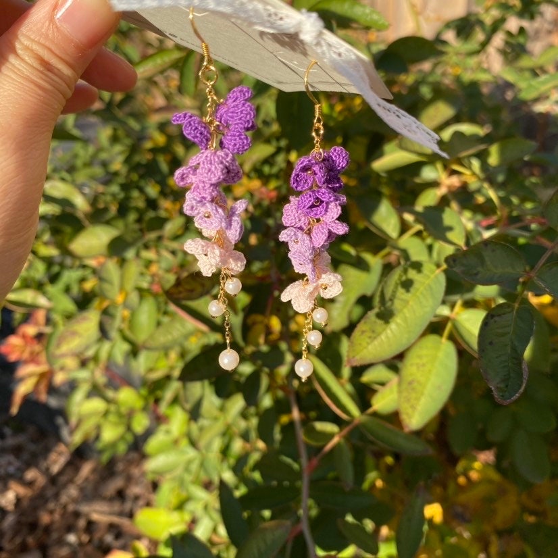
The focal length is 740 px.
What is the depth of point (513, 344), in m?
0.173
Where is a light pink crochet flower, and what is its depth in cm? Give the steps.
Location: (215, 256)
Opposite edges: (184, 246), (244, 265)
Size in pixels = sqrt((244 - 184)^2 + (265 - 246)^2) = 63 px
Physical size ≈ 1.4 cm
Depth = focal length * physical size / size in pixels = 740 * 1.4 / 63 = 16.4 cm
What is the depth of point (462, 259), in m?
0.182
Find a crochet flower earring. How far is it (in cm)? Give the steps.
Location: (210, 184)
Opposite edges: (191, 9), (223, 368)
Size in pixels = sqrt((223 - 191)^2 + (368 - 9)^2) = 360 px
Physical size ≈ 7.9 cm
Depth = focal length * physical size / size in pixels = 740 * 7.9 / 360 = 16.2 cm
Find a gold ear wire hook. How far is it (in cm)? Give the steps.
Location: (317, 116)
Opposite edges: (310, 62), (320, 160)
Size in pixels = sqrt((320 - 310)^2 + (160 - 62)^2) = 99 px
Physical size ≈ 2.2 cm
Depth = focal length * physical size / size in pixels = 740 * 2.2 / 99 = 16.4 cm
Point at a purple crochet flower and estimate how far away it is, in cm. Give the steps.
Location: (236, 119)
Opposite edges: (234, 153), (239, 86)
Size in pixels = sqrt((239 - 234)^2 + (153 - 86)^2) = 67 px
Physical size ≈ 1.5 cm
Depth = focal length * physical size / size in pixels = 740 * 1.5 / 67 = 16.6 cm
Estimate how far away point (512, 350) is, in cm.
17.2
